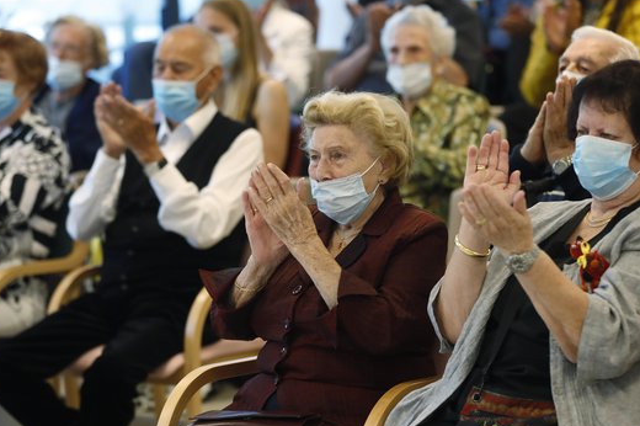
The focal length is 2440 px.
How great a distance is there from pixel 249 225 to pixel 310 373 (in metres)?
0.43

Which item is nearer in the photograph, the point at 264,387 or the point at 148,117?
the point at 264,387

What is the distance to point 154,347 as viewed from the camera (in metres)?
7.39

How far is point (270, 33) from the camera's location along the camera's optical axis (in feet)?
36.4

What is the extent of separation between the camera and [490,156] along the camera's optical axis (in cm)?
509

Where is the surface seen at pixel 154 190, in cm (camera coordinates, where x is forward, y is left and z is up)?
(783, 53, 7)

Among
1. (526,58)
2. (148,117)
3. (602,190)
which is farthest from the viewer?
(526,58)

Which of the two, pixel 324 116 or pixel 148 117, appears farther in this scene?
pixel 148 117

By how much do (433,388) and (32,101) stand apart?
13.8 ft

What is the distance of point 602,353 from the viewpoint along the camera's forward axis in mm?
4605

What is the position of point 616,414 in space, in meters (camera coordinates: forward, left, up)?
(4.72, -0.57, -0.39)

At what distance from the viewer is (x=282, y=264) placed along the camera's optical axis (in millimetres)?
5925

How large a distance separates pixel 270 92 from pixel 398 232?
354cm

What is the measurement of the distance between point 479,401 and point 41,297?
381cm

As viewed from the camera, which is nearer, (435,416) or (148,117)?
(435,416)

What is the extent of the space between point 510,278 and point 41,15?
9903mm

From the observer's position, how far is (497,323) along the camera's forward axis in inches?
205

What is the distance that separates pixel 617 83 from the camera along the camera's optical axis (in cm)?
498

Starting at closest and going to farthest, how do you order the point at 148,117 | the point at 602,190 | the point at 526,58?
1. the point at 602,190
2. the point at 148,117
3. the point at 526,58

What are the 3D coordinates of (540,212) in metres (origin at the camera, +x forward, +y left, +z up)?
(5.36, -0.49, 0.00)

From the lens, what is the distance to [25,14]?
578 inches

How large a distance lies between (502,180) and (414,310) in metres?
0.58

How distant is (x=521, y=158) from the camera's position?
645 centimetres
